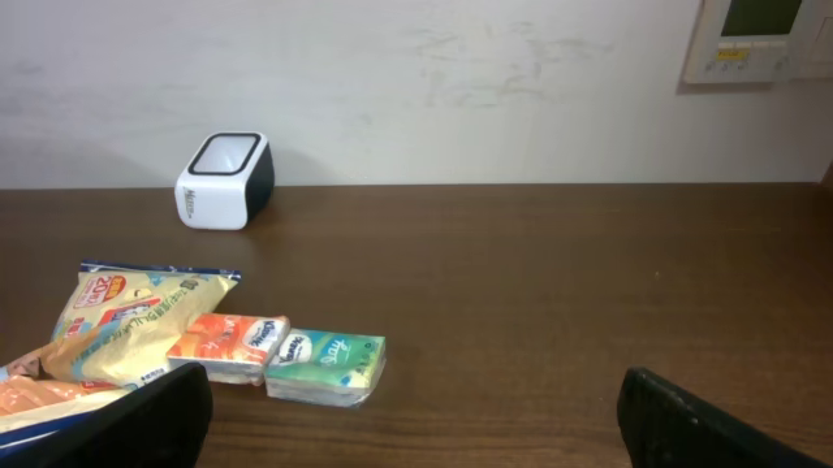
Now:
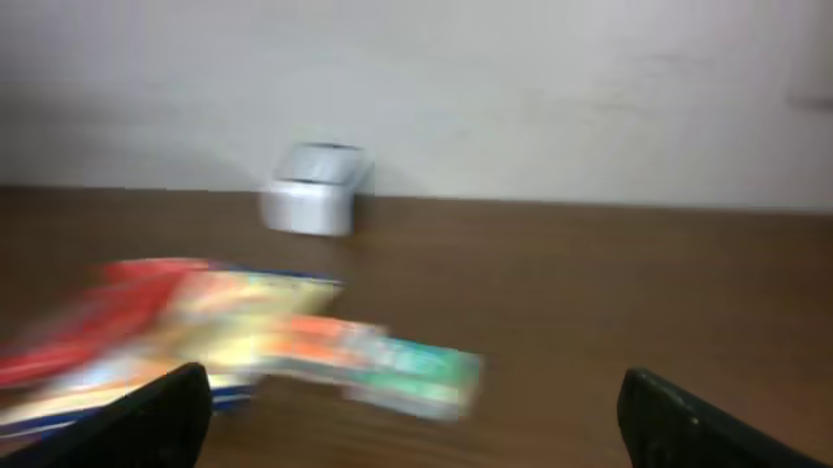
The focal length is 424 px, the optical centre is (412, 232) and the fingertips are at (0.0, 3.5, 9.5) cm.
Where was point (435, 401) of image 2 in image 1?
[342, 388]
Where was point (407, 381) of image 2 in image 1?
[314, 371]
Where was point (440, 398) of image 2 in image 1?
[347, 384]
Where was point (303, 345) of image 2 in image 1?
[209, 344]
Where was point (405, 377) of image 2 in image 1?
[312, 367]
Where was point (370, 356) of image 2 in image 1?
[276, 350]
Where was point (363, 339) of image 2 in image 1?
[269, 333]
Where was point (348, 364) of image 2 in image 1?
[255, 360]
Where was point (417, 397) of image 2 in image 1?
[324, 386]
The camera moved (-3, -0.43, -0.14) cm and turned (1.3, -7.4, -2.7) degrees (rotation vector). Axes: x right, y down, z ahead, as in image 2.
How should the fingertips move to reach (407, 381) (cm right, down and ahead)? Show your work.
Same point in image 1: (314, 371)
Lens distortion: small
With the camera's turn undone = (314, 371) rotated by (-1.3, 7.4, 2.7) degrees = (363, 375)
Shift in x = 363 - 407 = -44 px
Pixels from centre = 363 - 412 = -49 px
Depth = (focal length * move right - pixels from centre * move ahead) / shift = (424 * (-3) - (-49) * (-0.14)) / (-44) = (-1272 - 6.86) / (-44) = -1278.86 / (-44) = 29.1 cm
Right of the camera = (x - centre x) * depth / focal length = (407 - 412) * 29.1 / 424 = -0.3 cm
Down from the camera = (y - centre y) * depth / focal length = (381 - 232) * 29.1 / 424 = 10.2 cm
Offset = (right, down, depth) - fingertips = (-0.3, 10.2, 29.1) - (0.0, 3.5, 9.5) = (-0.3, 6.7, 19.6) cm
Between the fingers? no
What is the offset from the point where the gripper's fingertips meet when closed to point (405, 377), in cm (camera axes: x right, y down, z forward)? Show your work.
Same point in image 1: (312, 367)
Lens distortion: small
With the camera's turn undone = (312, 367) rotated by (-1.3, 7.4, 2.7) degrees = (362, 371)
Shift in x = 362 - 405 = -43 px
Pixels from centre = 362 - 412 = -50 px
Depth = (focal length * move right - pixels from centre * move ahead) / shift = (424 * (-3) - (-50) * (-0.14)) / (-43) = (-1272 - 7) / (-43) = -1279 / (-43) = 29.7 cm
Right of the camera = (x - centre x) * depth / focal length = (405 - 412) * 29.7 / 424 = -0.5 cm
Down from the camera = (y - centre y) * depth / focal length = (377 - 232) * 29.7 / 424 = 10.2 cm
Offset = (right, down, depth) - fingertips = (-0.5, 10.2, 29.7) - (0.0, 3.5, 9.5) = (-0.5, 6.7, 20.2) cm
Between the fingers? no
